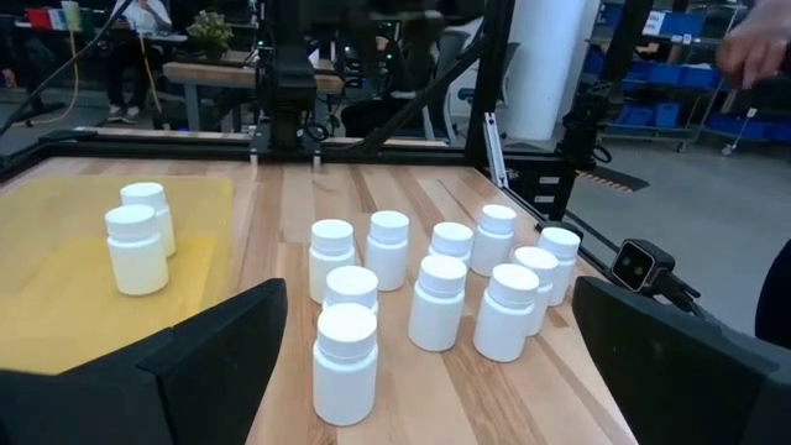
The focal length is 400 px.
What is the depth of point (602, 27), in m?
4.32
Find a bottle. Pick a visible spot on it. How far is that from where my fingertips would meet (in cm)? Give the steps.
Where the fingertips would meet: at (435, 296), depth ≈ 11.0 cm
Bottle: at (344, 346), depth ≈ 22.6 cm
Ahead = object depth - fingertip depth = 22.6 - 11.0 = 11.6 cm
Right of the fingertips ≈ -4.1 cm
Down from the fingertips ≈ 4.9 cm
Total distance = sqrt(ahead^2 + right^2 + down^2) = sqrt(11.6^2 + (-4.1)^2 + 4.9^2) = 13.2 cm
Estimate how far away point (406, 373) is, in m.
0.30
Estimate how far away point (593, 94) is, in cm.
74.5
